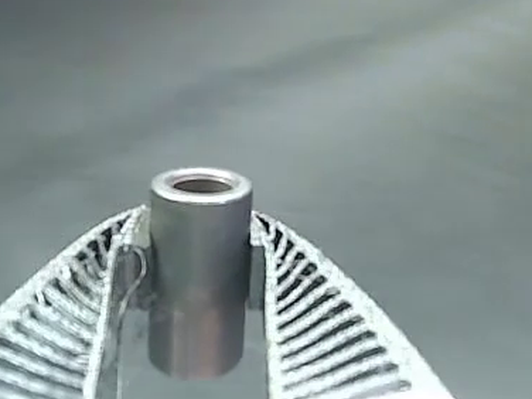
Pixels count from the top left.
(1) how big is the sleeve @ [198, 280] lengthwise
Options: 18 millimetres | 8 millimetres | 39 millimetres | 85 millimetres
Solution: 39 millimetres
(2) What's the depth of the sleeve @ [198, 280] in this frame?
Options: 25 millimetres | 54 millimetres | 116 millimetres | 12 millimetres
Solution: 116 millimetres
(3) Is the breadth of the sleeve @ [198, 280] smaller than 40 millimetres?
Options: No | Yes
Solution: Yes
